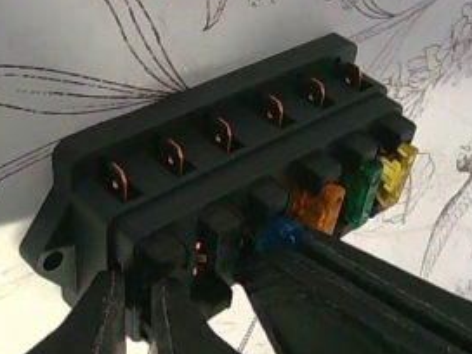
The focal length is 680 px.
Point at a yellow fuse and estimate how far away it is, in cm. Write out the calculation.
Pixel: (396, 163)
Edges: (380, 204), (403, 144)
Size in pixels = sqrt((403 - 380)^2 + (204 - 144)^2) = 64 px
True size: about 1.8 cm
Depth = focal length * true size / size in pixels = 680 * 1.8 / 64 = 19.1 cm
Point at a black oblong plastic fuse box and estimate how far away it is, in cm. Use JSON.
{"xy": [165, 190], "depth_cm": 14.7}
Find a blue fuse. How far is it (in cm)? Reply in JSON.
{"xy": [280, 233], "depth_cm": 15.6}
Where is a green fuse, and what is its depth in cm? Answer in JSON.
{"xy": [361, 184], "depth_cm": 17.4}
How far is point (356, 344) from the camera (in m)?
0.14
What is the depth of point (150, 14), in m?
0.14
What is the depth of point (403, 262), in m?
0.34
